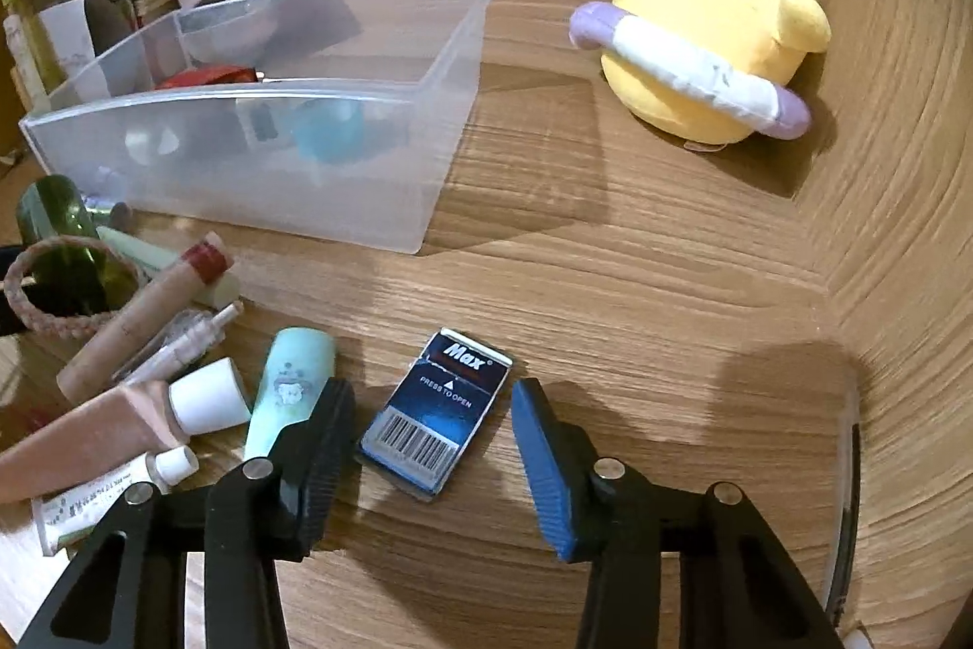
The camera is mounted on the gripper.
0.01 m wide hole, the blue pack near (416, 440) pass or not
No
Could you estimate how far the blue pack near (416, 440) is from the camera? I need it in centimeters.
11.5
